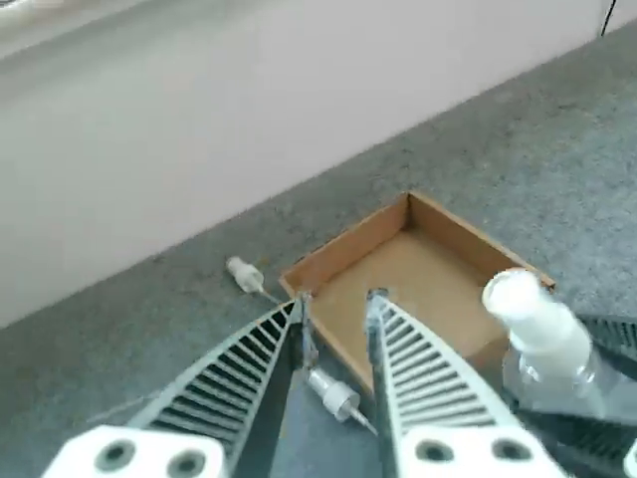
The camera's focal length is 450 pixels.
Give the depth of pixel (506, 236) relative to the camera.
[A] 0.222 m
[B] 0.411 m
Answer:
[B] 0.411 m
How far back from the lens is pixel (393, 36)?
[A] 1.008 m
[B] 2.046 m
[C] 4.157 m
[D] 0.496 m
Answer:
[D] 0.496 m
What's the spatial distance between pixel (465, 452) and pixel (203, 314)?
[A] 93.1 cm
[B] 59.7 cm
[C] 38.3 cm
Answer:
[C] 38.3 cm
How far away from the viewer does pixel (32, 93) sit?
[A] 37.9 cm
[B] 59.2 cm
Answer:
[A] 37.9 cm
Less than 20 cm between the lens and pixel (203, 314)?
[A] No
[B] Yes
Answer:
[A] No
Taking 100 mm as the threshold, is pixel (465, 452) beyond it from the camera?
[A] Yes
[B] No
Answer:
[B] No
